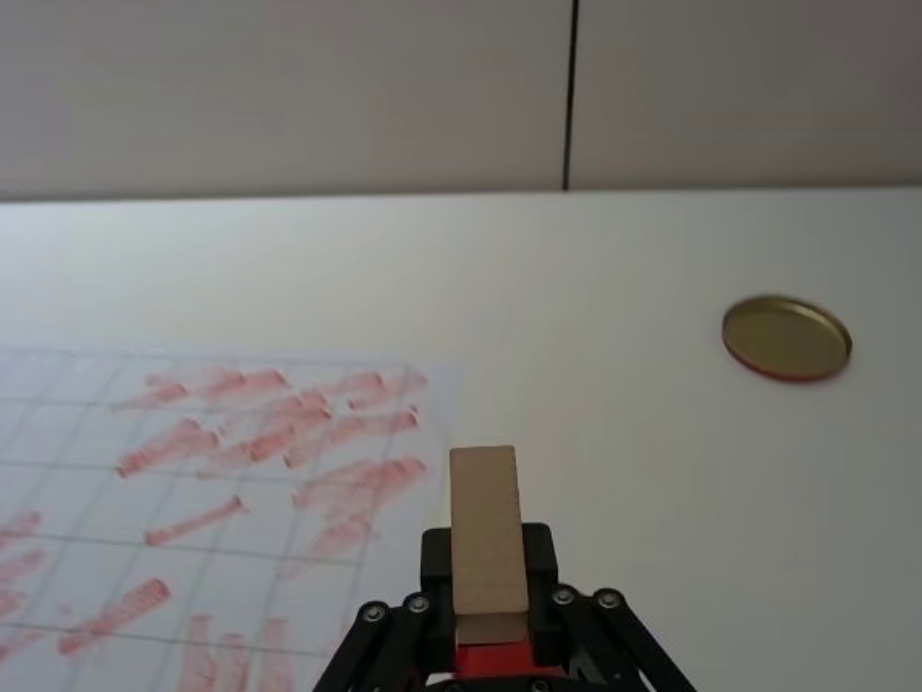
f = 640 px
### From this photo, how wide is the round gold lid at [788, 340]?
6.7 centimeters.

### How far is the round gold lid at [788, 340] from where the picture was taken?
35.1 centimeters.

